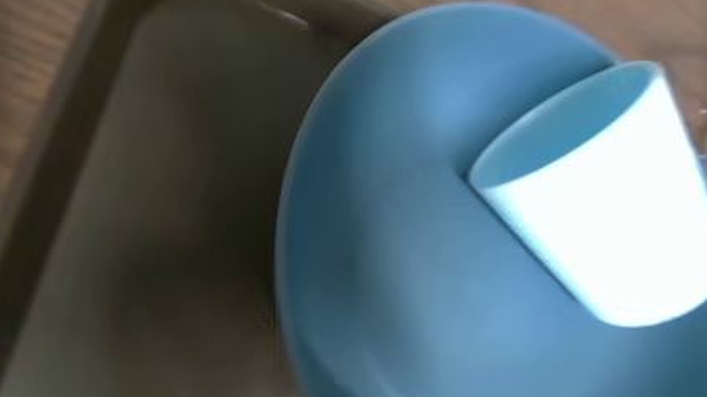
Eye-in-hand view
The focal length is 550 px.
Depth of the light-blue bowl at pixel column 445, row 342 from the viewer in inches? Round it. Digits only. 9
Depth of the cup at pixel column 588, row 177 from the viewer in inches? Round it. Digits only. 8
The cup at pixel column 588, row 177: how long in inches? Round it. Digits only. 4
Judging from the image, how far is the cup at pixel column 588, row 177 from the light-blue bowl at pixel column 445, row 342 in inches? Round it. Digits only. 3
